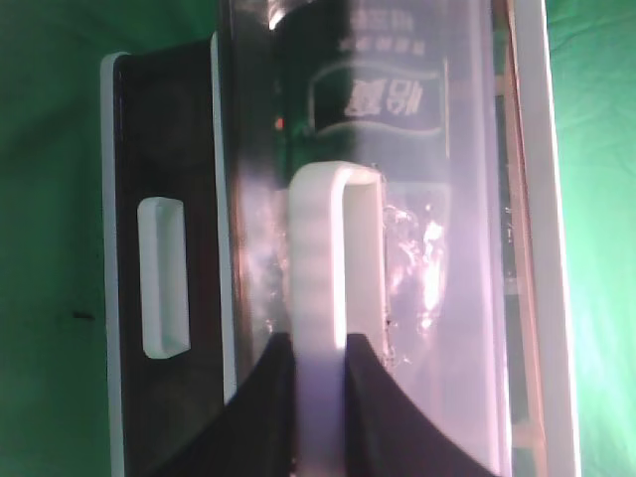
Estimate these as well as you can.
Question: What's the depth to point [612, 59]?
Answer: Measured from the camera, point [612, 59] is 42.7cm away.

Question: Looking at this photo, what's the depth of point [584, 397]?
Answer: In camera coordinates, point [584, 397] has a depth of 40.3cm.

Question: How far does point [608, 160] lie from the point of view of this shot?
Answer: From the viewpoint of this photo, point [608, 160] is 42.0cm away.

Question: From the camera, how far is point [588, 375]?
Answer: From the viewpoint of this photo, point [588, 375] is 40.4cm away.

